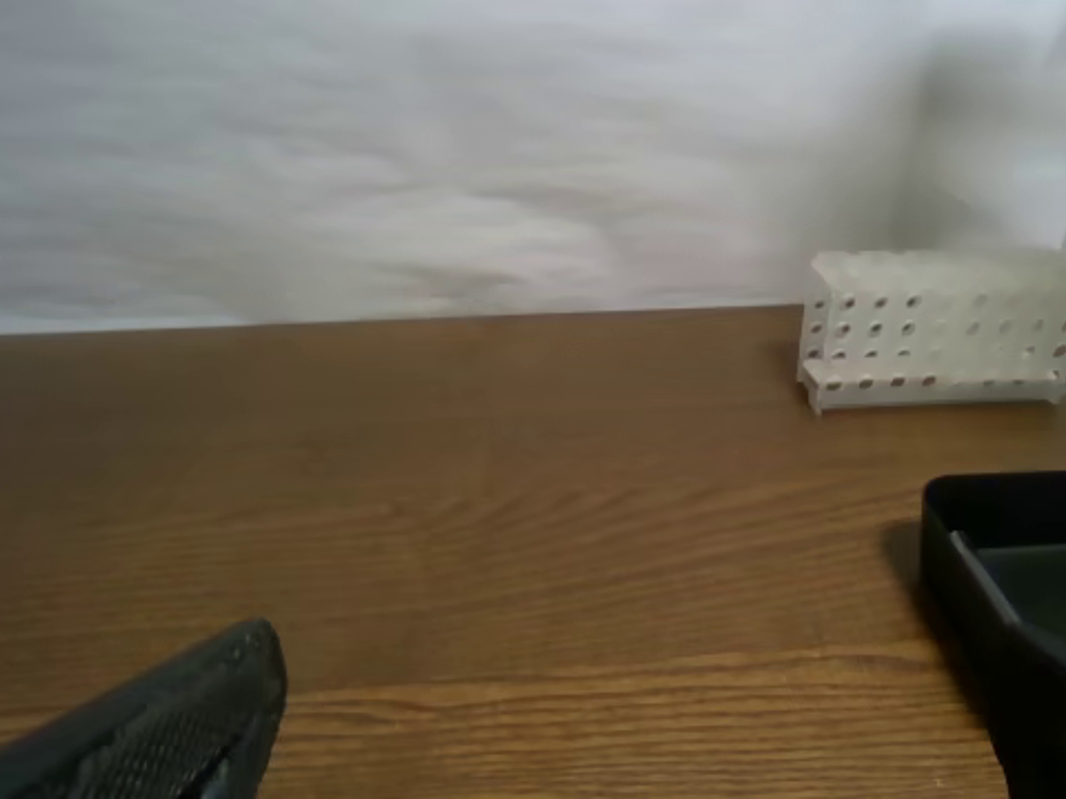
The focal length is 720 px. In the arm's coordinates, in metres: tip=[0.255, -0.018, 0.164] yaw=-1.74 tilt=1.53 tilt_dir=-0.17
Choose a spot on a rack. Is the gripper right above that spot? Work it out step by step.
Rack: at (944, 329)
Going straight down, the gripper lands: below the picture
Error right in the picture ≈ 0.182 m
Error up in the picture ≈ 0.380 m
Picture right, in the arm's axes = (cos(yaw), sin(yaw)) = (cos(-1.74), sin(-1.74)) = (-0.168, -0.986)
Picture up, in the arm's axes = (-sin(yaw), cos(yaw)) = (0.986, -0.168)
Move = error right × picture right + error up × picture up = 0.182 × (-0.168, -0.986) + 0.380 × (0.986, -0.168) = (0.344, -0.243) m
Target = tip + move = (0.255, -0.018) + (0.344, -0.243) = (0.599, -0.261) m
Length of the move = √(0.344² + (-0.243)²) = 0.421 m
Lined up (within 0.02 m)? 0.421 ≥ 0.02, so no
